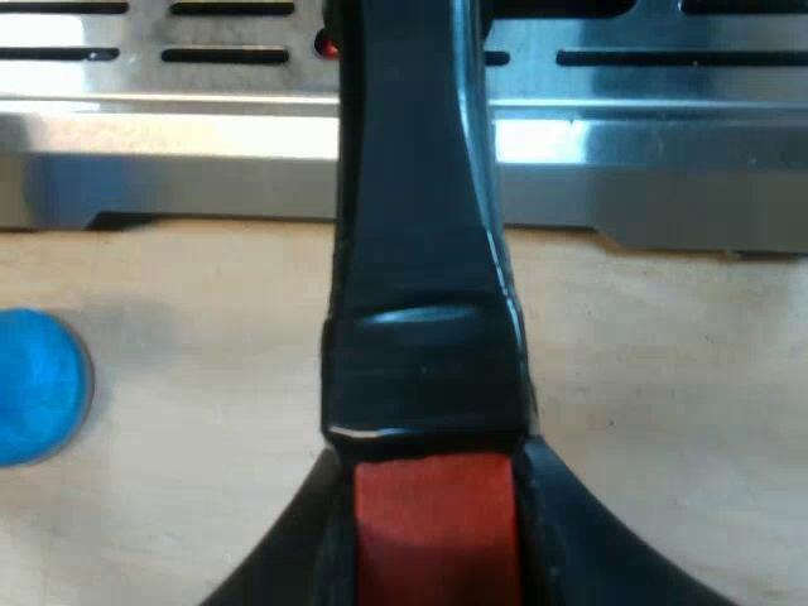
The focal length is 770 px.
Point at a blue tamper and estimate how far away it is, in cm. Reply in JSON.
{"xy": [37, 385], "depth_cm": 23.5}
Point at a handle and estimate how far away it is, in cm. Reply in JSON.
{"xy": [424, 253], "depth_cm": 9.5}
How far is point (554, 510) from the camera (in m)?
0.09
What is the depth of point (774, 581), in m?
0.22
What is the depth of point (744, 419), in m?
0.23
